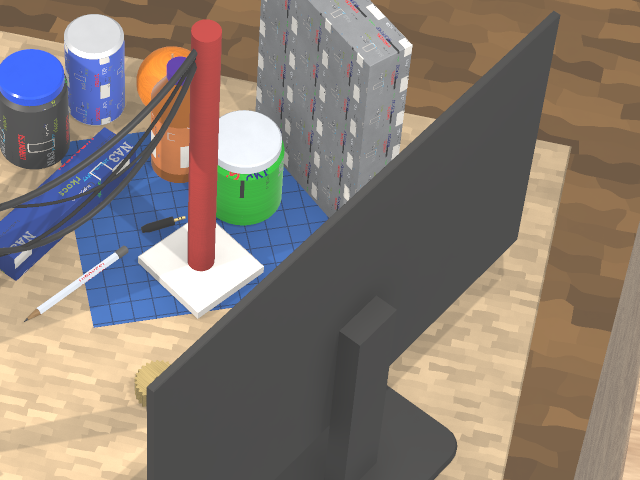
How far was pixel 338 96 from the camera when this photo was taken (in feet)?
8.485

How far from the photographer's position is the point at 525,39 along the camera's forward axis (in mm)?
2301

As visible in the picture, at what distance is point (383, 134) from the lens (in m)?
2.604

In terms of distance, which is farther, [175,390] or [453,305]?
[453,305]

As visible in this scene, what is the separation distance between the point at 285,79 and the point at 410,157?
48.7 cm

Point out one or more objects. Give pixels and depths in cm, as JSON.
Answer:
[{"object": "can", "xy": [95, 69], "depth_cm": 273.0}, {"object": "jar", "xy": [33, 109], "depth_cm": 268.2}]

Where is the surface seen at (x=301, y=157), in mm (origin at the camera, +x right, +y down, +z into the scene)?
(-20, -91, 2737)

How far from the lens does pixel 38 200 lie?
8.826 ft

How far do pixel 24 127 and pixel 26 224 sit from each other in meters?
0.111

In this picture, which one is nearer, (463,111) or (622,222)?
(463,111)

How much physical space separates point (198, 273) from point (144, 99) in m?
0.235

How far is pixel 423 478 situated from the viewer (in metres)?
2.541

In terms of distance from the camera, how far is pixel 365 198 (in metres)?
2.185

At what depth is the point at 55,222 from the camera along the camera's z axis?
2.677m

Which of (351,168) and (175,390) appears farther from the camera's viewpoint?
(351,168)

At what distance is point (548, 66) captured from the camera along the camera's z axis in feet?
7.798

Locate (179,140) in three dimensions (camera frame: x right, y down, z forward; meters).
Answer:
(-0.153, -0.108, 2.708)

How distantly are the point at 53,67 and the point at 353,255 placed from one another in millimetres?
592
